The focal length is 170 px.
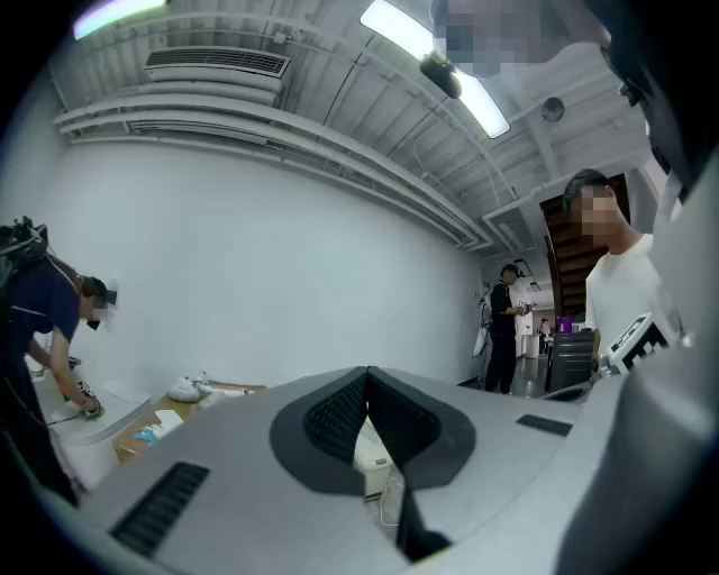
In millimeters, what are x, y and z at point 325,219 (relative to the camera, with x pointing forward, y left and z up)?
(1472, 319, 603)

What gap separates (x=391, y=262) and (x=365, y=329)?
0.756m

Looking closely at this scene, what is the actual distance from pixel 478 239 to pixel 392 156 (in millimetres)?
1801

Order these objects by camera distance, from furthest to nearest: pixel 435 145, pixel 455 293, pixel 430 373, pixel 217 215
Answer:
pixel 455 293, pixel 430 373, pixel 435 145, pixel 217 215

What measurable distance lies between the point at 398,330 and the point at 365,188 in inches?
58.05

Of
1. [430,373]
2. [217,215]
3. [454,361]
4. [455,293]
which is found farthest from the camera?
[455,293]

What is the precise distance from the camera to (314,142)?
3.692ft

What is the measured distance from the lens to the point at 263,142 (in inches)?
44.89

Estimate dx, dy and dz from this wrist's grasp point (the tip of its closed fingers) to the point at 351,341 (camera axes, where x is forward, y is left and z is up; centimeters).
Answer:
(127.0, 8.5, -42.3)

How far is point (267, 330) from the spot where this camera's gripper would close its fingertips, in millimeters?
1221

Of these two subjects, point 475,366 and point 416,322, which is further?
point 475,366

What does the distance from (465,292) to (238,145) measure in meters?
3.392

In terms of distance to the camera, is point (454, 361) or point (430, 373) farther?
point (454, 361)

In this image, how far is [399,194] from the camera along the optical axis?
1.786 m

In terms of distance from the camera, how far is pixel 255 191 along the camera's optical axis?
1.193 meters

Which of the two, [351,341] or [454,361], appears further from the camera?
[454,361]

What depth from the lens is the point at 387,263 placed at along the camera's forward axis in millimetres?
1725

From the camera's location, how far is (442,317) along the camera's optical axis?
2.018 metres

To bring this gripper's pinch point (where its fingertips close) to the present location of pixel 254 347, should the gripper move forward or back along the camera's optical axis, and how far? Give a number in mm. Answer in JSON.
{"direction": "forward", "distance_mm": 922}

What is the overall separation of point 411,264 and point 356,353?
1159 millimetres

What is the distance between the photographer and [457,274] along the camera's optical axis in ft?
7.885

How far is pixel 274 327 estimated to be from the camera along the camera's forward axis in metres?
1.125

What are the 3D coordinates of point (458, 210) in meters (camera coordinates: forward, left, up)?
(1.749, -1.170, 0.891)

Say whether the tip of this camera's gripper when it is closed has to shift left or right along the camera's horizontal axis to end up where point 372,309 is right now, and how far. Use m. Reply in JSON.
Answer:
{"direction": "right", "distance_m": 0.104}

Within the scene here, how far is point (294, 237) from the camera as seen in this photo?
1.310m

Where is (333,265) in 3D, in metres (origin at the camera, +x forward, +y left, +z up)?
(1.429, 0.232, 0.170)

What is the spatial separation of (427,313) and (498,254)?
2.485 m
